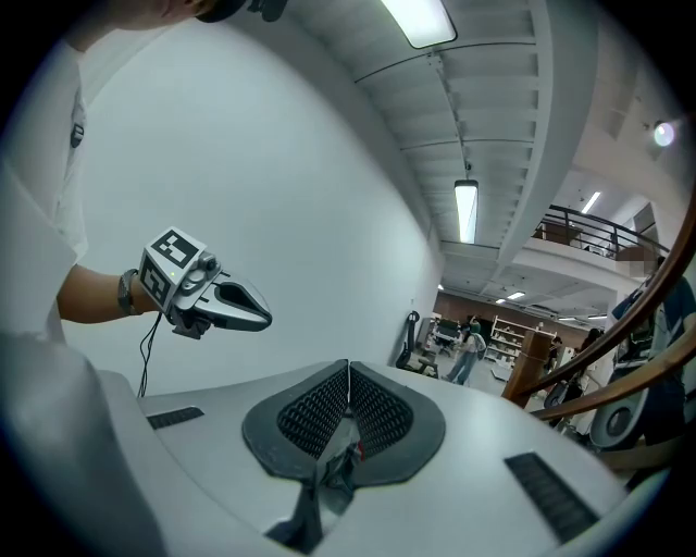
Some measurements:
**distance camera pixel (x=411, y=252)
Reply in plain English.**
Roughly 1.80 m.

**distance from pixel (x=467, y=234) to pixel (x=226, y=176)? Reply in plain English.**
2.19 m or so.

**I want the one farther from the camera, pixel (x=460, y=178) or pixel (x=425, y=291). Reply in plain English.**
Pixel (x=425, y=291) is the more distant one.

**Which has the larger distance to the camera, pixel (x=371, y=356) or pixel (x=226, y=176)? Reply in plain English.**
pixel (x=371, y=356)

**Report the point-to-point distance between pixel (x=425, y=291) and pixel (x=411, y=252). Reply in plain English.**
About 1.15 m, straight-line.

